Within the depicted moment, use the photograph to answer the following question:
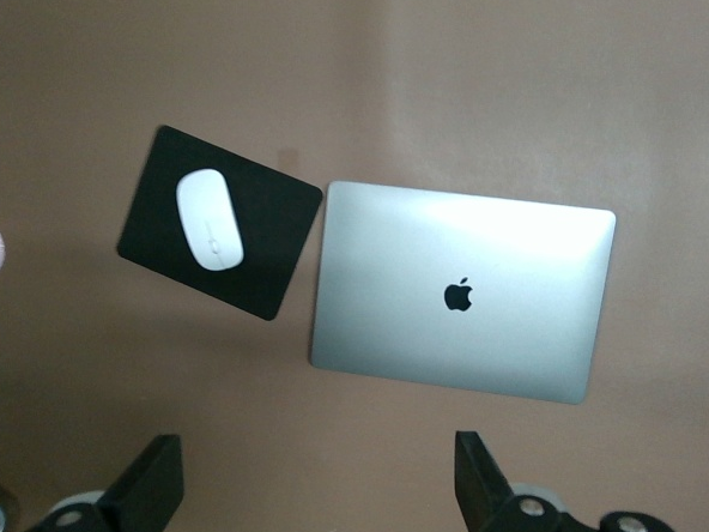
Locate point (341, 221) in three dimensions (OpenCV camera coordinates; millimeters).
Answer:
(-14, -49, 506)

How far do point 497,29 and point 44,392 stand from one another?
0.68 metres

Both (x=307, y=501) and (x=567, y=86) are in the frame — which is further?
(x=307, y=501)

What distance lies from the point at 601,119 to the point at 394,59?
22.4 cm

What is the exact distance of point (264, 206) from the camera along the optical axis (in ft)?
1.71

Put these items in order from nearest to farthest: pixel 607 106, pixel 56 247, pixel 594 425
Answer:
pixel 607 106 < pixel 594 425 < pixel 56 247

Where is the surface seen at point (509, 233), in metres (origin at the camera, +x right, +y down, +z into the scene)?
(0.164, -0.035, 0.493)

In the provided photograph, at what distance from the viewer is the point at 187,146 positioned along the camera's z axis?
522mm

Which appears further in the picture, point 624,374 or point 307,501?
point 307,501

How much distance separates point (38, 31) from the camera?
52.4 centimetres

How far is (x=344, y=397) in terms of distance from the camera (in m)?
0.54

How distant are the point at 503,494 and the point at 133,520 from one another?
0.09 metres

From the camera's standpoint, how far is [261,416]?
0.55m

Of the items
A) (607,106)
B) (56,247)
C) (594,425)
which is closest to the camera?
(607,106)

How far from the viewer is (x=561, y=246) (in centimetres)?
48.9

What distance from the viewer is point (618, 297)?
0.50 meters

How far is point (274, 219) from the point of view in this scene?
0.52 metres

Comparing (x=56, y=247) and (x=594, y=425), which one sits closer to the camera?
(x=594, y=425)

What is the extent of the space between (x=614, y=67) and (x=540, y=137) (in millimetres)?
99

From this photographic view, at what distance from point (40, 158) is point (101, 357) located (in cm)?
24.7

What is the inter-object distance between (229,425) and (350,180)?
0.32 m

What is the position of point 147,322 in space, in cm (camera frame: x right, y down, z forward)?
(-24.6, 6.8, 54.7)

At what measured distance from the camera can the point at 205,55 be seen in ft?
1.67
